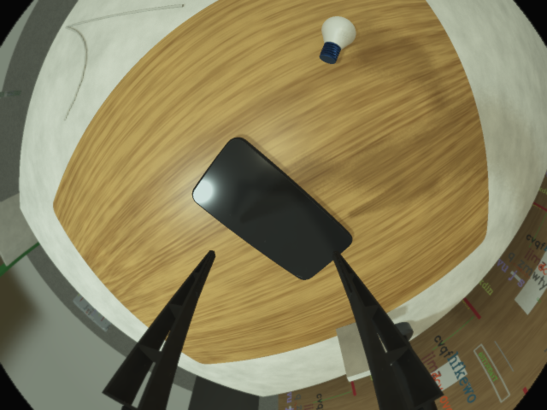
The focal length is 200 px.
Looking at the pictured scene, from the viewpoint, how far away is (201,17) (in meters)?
0.110

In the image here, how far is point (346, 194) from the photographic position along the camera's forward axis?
16.9cm

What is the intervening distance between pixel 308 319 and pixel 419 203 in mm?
200

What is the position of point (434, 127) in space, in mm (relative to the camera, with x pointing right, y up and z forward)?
(163, 78, 141)

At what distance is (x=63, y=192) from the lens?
0.172m

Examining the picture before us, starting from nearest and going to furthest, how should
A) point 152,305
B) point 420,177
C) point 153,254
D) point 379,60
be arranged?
point 379,60
point 420,177
point 153,254
point 152,305

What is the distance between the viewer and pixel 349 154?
6.13 inches

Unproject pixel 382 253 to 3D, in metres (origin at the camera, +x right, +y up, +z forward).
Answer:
(0.122, -0.054, 0.192)

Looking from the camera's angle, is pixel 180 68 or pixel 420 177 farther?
pixel 420 177

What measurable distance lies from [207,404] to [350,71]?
7.018 feet

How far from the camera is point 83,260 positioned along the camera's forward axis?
0.218 m

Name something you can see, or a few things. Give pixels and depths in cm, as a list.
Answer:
- phone (269, 210): 16.7 cm
- bulb (336, 38): 10.2 cm
- box (353, 352): 19.5 cm

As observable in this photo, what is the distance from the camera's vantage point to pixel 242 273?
0.667 feet

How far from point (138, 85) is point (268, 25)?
13.2 cm

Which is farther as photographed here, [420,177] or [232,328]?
[232,328]

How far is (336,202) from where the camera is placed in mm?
172

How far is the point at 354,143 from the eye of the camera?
6.00 inches

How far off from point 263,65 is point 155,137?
115 mm
